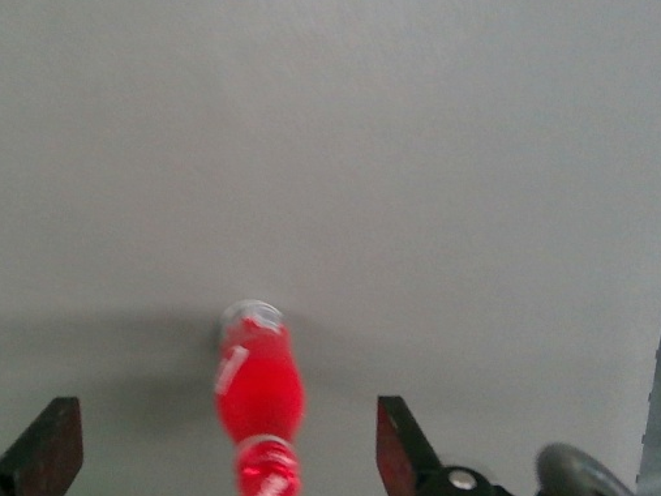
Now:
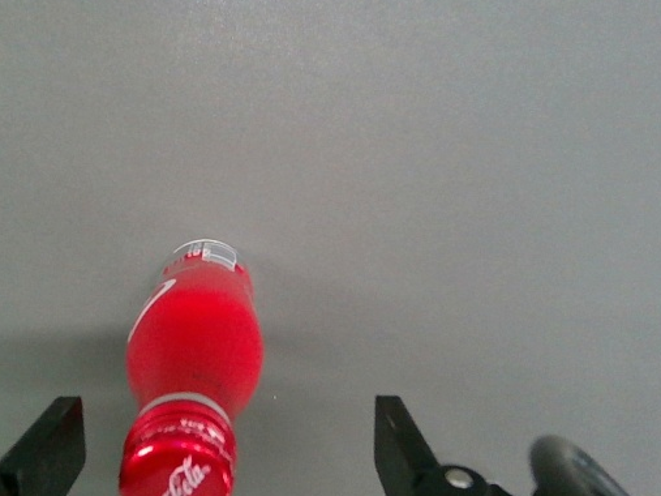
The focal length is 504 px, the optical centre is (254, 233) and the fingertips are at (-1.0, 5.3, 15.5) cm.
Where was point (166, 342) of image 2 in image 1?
[245, 399]
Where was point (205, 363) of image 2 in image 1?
[270, 413]
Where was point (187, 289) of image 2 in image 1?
[256, 359]
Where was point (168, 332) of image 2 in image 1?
[245, 391]
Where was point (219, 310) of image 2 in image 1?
[276, 375]
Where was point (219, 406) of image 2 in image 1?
[285, 441]
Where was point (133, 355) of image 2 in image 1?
[226, 407]
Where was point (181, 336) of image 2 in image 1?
[254, 394]
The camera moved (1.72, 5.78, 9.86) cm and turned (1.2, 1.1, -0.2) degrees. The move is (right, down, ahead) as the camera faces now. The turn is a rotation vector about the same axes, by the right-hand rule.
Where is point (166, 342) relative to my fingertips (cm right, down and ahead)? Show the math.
Same point in image 1: (245, 399)
Lens distortion: small
Without the rotation = (245, 399) rotated by (-1.2, -1.1, 0.2) degrees = (235, 411)
Disparity in x = 235 - 166 = 69 px
Pixels from centre = 235 - 254 = -19 px
Depth = (focal length × move right - pixels from centre × move ahead) / disparity = (504 × 1.72 - (-19) × 9.86) / 69 = (866.88 - (-187.34)) / 69 = 1054.22 / 69 = 15.3 cm
Right of the camera = (x - centre x) × depth / focal length = (166 - 254) × 15.3 / 504 = -2.7 cm
Down from the camera = (y - centre y) × depth / focal length = (342 - 233) × 15.3 / 504 = 3.3 cm
From the fingertips = (right, down, depth) - fingertips = (-2.7, 3.3, 15.3) - (-1.0, 5.3, 15.5) = (-1.7, -2.0, -0.2) cm
If I closed now, would that point be between the fingertips? no
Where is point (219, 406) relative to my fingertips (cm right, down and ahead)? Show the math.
Same point in image 1: (285, 441)
Lens distortion: small
Without the rotation = (285, 441) rotated by (-1.2, -1.1, 0.2) degrees = (275, 453)
Disparity in x = 275 - 219 = 56 px
Pixels from centre = 275 - 254 = 21 px
Depth = (focal length × move right - pixels from centre × move ahead) / disparity = (504 × 1.72 - 21 × 9.86) / 56 = (866.88 - 207.06) / 56 = 659.82 / 56 = 11.8 cm
Right of the camera = (x - centre x) × depth / focal length = (219 - 254) × 11.8 / 504 = -0.8 cm
Down from the camera = (y - centre y) × depth / focal length = (406 - 233) × 11.8 / 504 = 4.1 cm
From the fingertips = (right, down, depth) - fingertips = (-0.8, 4.1, 11.8) - (-1.0, 5.3, 15.5) = (0.2, -1.2, -3.7) cm
If I closed now, would that point be between the fingertips? maybe
